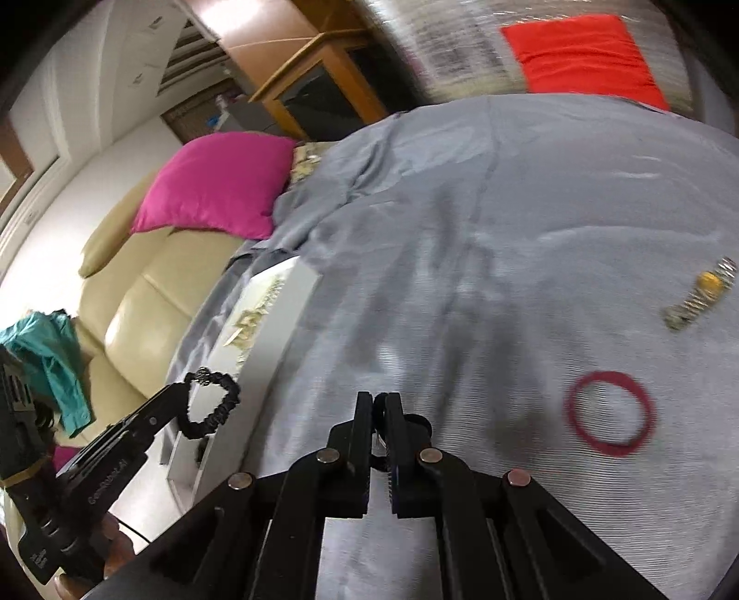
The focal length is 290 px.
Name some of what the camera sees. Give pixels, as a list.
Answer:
- gold-faced watch (702,294)
- red bangle (609,413)

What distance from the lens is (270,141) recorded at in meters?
0.618

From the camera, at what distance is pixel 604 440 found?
10.3 cm

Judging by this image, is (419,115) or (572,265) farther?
(419,115)

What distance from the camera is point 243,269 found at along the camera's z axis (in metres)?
0.576

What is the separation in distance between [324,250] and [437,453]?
0.372 meters

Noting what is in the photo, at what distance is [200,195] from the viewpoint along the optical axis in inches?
19.51

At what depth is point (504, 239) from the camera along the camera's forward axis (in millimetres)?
246

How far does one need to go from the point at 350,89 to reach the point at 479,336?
901 millimetres

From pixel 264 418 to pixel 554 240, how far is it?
1.068 feet

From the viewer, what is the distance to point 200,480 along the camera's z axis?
0.212 meters

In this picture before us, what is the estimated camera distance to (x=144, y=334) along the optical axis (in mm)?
498

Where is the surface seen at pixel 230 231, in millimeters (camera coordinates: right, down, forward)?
(-314, -205, 542)

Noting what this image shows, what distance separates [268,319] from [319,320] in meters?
0.056

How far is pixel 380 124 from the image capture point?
1.834 ft

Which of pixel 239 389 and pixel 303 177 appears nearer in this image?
pixel 239 389

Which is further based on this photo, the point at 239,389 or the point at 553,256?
the point at 553,256

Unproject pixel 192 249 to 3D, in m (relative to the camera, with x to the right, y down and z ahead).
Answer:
(-0.433, -0.183, 0.562)
